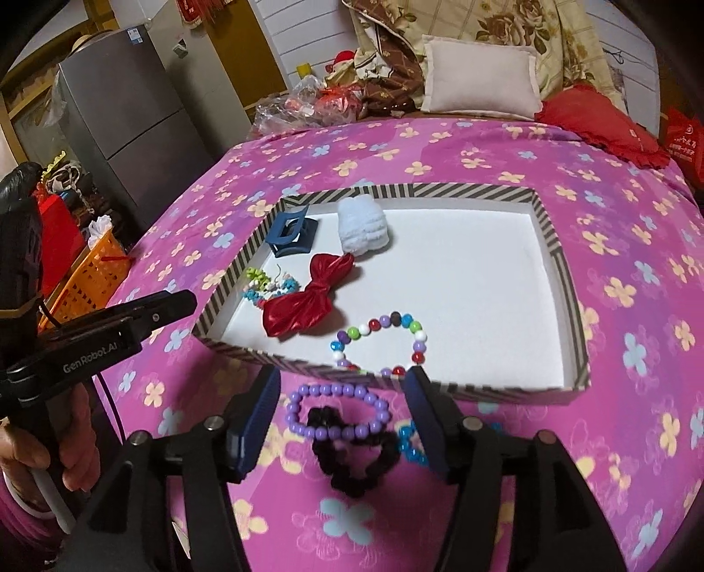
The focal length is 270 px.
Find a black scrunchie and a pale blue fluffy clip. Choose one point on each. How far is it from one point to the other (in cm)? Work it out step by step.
Black scrunchie: pixel (357, 458), depth ≈ 16.1 cm
Pale blue fluffy clip: pixel (363, 229), depth ≈ 25.1 cm
Difference across the image ≈ 17.7 cm
Depth difference = 25.1 - 16.1 = 9.0 cm
Distance = sqrt(difference across the image^2 + depth difference^2) = sqrt(17.7^2 + 9.0^2) = 19.9 cm
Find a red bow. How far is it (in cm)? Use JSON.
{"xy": [308, 301], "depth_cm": 23.6}
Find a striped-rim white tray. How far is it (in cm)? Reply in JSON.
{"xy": [568, 281], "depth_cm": 15.3}
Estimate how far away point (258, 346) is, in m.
0.25
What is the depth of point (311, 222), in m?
0.34
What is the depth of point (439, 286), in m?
0.23
